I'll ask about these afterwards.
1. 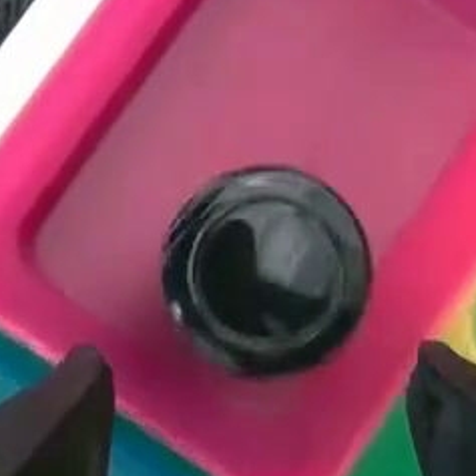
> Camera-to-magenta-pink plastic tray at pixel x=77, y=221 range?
0.236 metres
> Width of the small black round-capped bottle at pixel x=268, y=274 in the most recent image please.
0.043 metres
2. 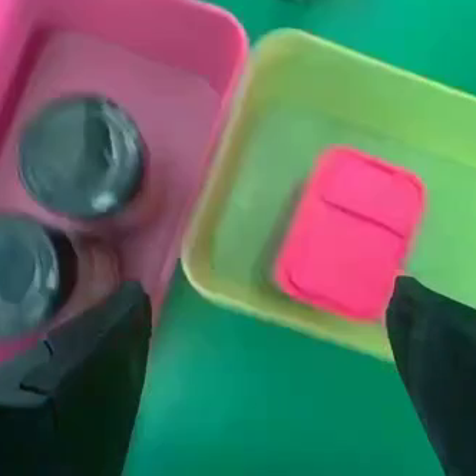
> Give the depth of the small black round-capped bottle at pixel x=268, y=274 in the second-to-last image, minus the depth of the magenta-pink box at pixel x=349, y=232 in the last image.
-0.054 metres
